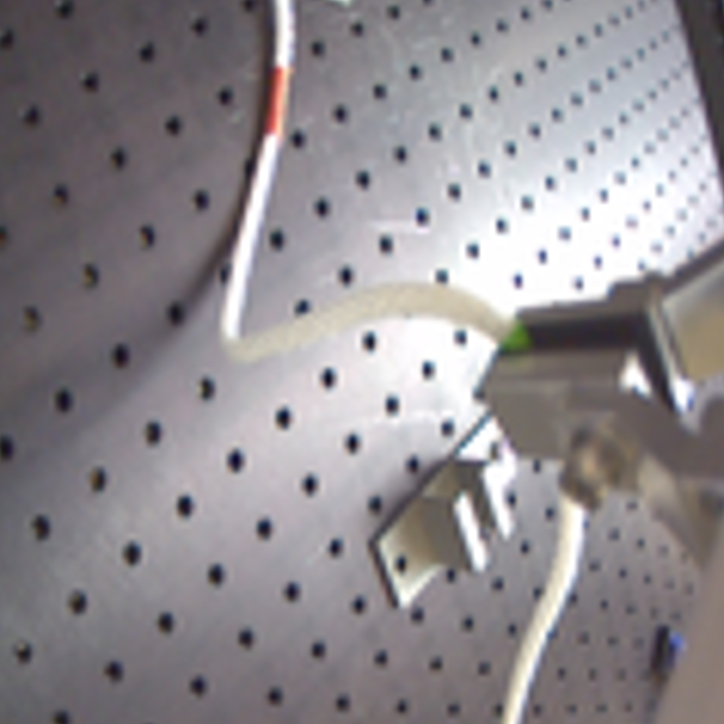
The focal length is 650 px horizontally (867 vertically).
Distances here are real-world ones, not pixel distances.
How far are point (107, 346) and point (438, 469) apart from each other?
0.16 meters

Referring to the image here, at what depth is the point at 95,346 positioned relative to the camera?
0.22m

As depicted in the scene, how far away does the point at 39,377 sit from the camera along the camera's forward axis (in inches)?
8.10

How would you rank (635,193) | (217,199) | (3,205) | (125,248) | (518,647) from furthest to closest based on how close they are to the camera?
(635,193), (518,647), (217,199), (125,248), (3,205)

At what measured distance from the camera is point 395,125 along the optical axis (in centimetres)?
29.4

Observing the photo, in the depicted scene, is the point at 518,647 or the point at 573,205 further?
the point at 573,205

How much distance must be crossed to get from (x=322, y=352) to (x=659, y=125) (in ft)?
1.03

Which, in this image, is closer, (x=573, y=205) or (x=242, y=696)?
(x=242, y=696)

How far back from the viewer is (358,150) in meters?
0.28

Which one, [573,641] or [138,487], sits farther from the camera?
[573,641]

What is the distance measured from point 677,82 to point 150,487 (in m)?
0.45

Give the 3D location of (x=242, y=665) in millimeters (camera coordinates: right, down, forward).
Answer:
(-49, 92, 247)

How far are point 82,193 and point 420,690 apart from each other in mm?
225

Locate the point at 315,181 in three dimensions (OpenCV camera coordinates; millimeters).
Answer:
(-20, -58, 270)

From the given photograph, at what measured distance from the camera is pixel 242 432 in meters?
0.25

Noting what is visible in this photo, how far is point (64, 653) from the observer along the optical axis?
20.7cm

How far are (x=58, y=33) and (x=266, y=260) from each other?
0.11m

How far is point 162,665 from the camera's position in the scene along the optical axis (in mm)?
228

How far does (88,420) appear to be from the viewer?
216mm

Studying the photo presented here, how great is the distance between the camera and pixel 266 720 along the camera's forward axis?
252 millimetres

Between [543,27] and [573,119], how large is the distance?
1.83 inches

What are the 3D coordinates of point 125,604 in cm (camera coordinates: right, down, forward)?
(-8.7, 6.7, 22.1)

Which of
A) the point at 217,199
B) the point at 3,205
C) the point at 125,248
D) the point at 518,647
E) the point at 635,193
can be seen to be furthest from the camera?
the point at 635,193
